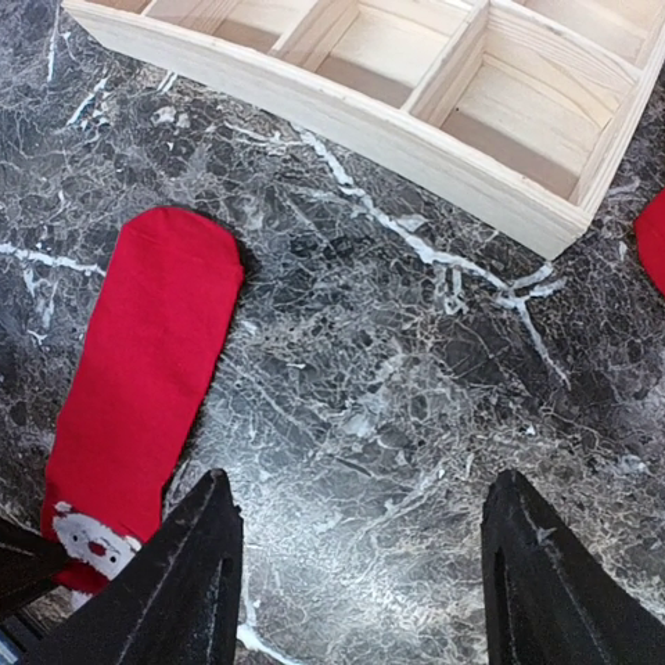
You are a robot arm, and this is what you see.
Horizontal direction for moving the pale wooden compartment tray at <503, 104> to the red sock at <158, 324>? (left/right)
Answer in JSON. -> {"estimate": "left"}
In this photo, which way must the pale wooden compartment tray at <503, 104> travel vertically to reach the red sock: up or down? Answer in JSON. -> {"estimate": "down"}
